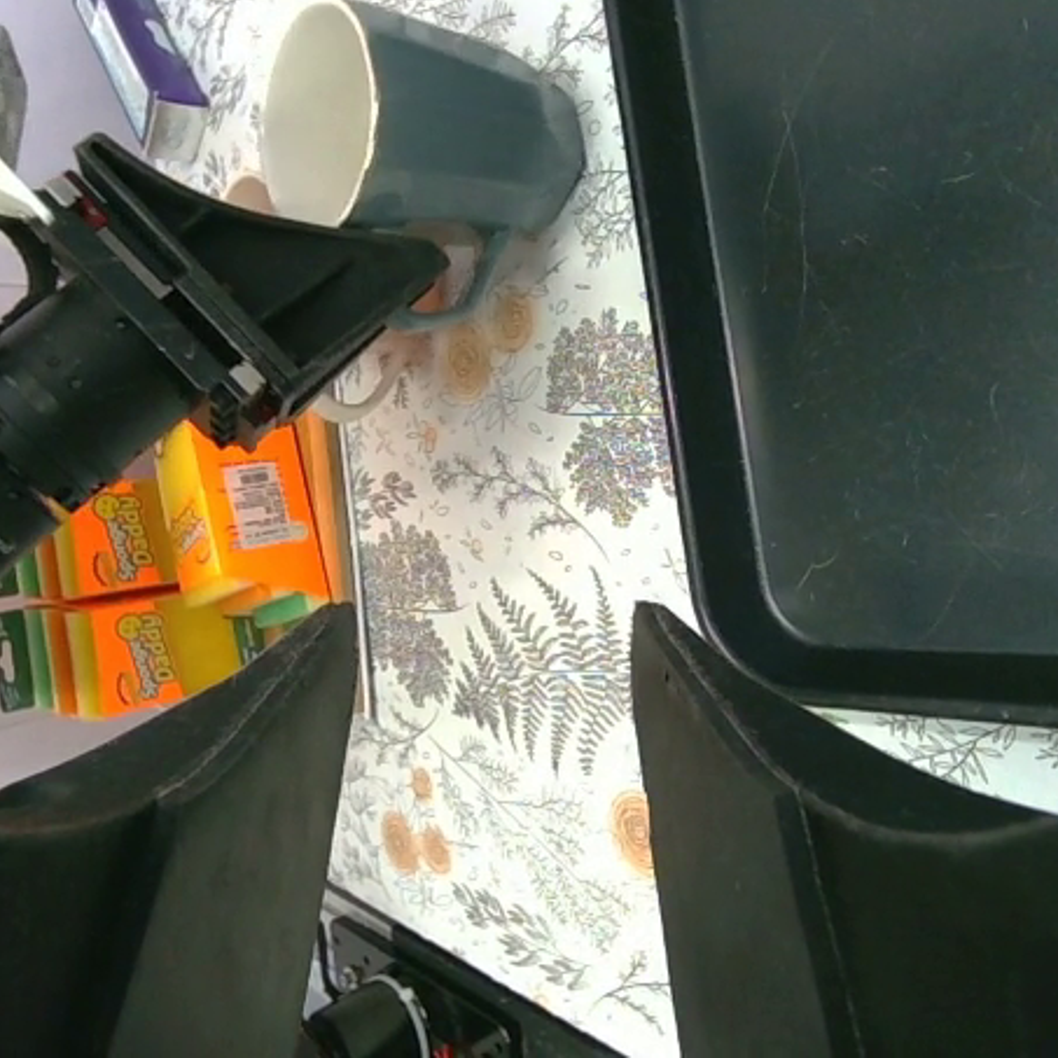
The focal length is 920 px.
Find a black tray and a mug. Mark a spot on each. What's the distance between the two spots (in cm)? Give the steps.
Black tray: at (937, 169), depth: about 27.2 cm
Mug: at (398, 122), depth: about 30.4 cm
Difference across the image: about 16.7 cm
Depth difference = 30.4 - 27.2 = 3.2 cm
Total distance = sqrt(difference across the image^2 + depth difference^2) = sqrt(16.7^2 + 3.2^2) = 17.0 cm
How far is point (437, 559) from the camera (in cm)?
49.8
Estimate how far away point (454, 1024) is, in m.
0.528
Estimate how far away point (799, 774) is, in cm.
8.0
